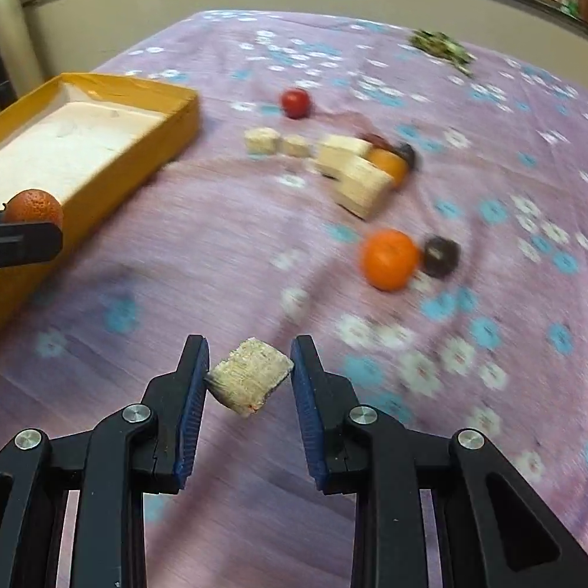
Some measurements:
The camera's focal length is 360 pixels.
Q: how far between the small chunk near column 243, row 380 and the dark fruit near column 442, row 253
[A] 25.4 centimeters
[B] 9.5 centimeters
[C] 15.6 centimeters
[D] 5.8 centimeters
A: C
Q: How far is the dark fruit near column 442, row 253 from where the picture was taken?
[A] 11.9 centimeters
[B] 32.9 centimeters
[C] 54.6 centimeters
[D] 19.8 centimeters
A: D
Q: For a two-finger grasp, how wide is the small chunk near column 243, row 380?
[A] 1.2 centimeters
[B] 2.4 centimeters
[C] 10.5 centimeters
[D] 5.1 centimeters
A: B
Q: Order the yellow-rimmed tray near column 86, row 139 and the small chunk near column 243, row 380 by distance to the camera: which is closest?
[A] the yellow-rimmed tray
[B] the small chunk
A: B
